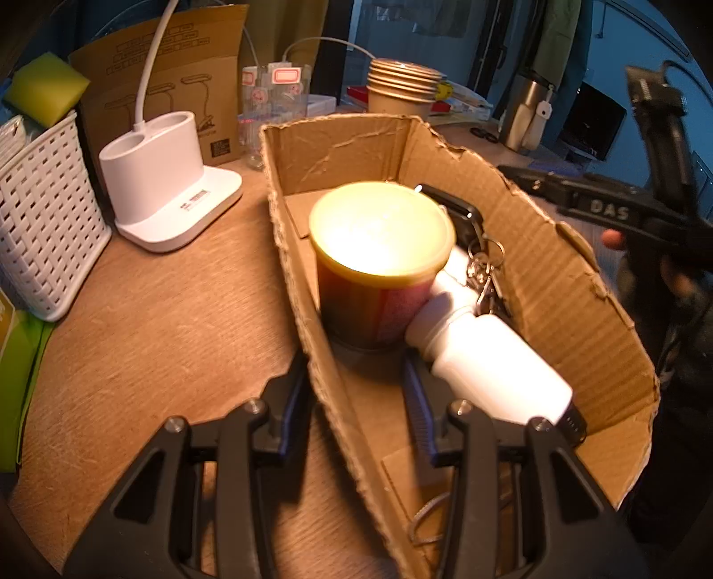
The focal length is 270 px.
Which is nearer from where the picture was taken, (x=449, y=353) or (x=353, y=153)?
(x=449, y=353)

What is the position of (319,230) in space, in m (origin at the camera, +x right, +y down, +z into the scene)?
(-0.013, -0.021, 0.096)

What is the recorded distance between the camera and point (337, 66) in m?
0.428

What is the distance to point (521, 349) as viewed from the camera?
0.306 ft

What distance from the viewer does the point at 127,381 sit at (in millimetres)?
101

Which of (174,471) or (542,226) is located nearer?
(174,471)

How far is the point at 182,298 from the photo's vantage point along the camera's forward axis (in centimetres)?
13.9

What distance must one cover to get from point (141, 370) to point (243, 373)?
60 mm

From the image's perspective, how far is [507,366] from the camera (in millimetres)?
90

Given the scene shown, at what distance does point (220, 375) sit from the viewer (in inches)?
4.58

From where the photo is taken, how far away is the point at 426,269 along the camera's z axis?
0.088m

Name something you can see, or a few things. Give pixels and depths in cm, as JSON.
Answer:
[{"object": "torn cardboard box", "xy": [557, 285], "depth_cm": 11.5}, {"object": "white bottle", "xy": [495, 361], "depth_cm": 9.2}, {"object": "yellow lid", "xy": [383, 267], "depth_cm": 8.7}]

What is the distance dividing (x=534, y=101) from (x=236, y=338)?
53.0 cm

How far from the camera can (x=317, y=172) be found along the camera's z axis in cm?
20.2

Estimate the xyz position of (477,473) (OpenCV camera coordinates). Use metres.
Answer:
(0.030, 0.045, 0.051)

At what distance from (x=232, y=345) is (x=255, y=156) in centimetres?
18.3

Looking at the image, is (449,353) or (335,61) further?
(335,61)

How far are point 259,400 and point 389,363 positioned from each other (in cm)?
7.0
